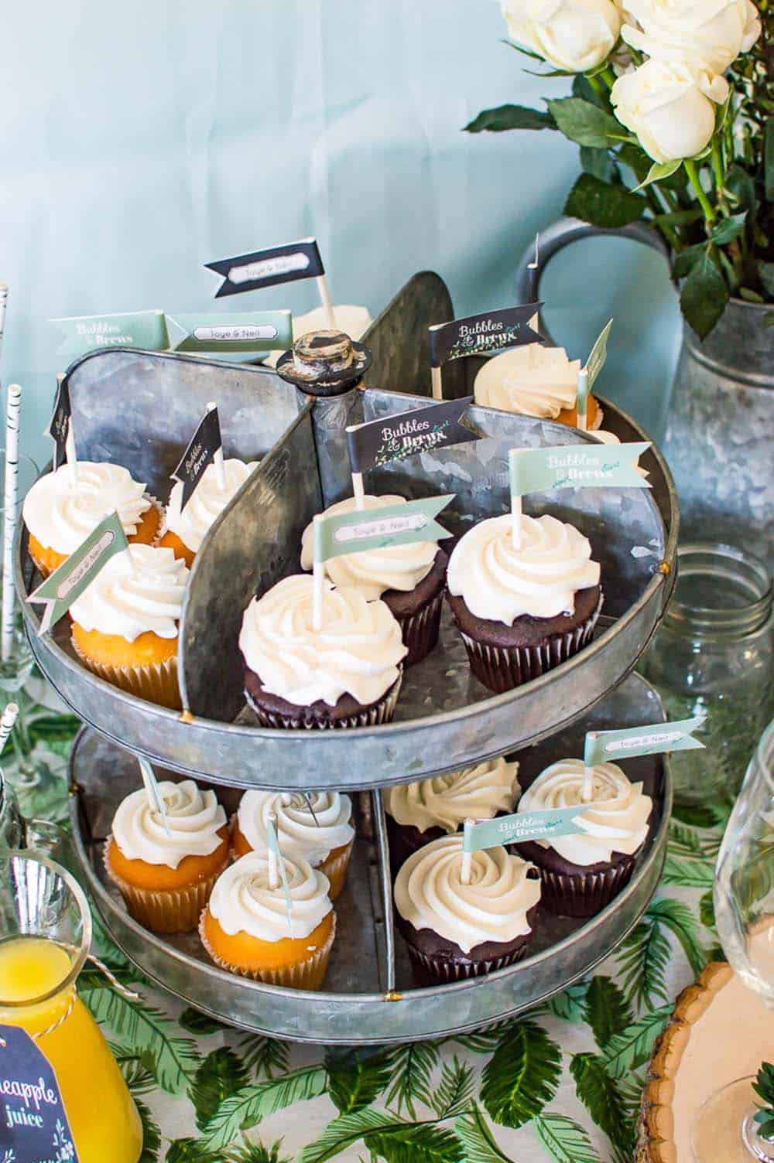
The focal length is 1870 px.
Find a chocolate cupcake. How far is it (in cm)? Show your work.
Position in the image: (522, 598)
Endpoints: (498, 694), (540, 516)
Size in pixels = sqrt((540 - 498)^2 + (694 - 516)^2) = 183 px
Real size ≈ 8.5 cm
Distance from the camera = focal length * real size / size in pixels = 1870 * 8.5 / 183 = 86.9 cm
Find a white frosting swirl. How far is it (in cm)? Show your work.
Position in the image: (325, 650)
Endpoints: (242, 627), (401, 659)
Size in pixels = sqrt((401 - 242)^2 + (659 - 627)^2) = 162 px
Real size ≈ 7.3 cm
Distance from the camera = focal length * real size / size in pixels = 1870 * 7.3 / 162 = 84.3 cm
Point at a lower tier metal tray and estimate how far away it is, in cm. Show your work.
Position in the image: (368, 921)
Endpoints: (112, 935), (656, 884)
Size in pixels = sqrt((656 - 112)^2 + (935 - 884)^2) = 546 px
Real size ≈ 26.5 cm
Distance from the camera = focal length * real size / size in pixels = 1870 * 26.5 / 546 = 90.8 cm
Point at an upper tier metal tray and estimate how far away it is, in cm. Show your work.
Position in the image: (268, 549)
Endpoints: (21, 530), (663, 600)
Size in pixels = sqrt((663 - 21)^2 + (600 - 530)^2) = 646 px
Real size ≈ 30.8 cm
Distance from the camera = focal length * real size / size in pixels = 1870 * 30.8 / 646 = 89.2 cm
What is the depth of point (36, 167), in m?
1.074
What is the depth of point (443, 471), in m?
0.922
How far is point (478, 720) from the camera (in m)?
0.797
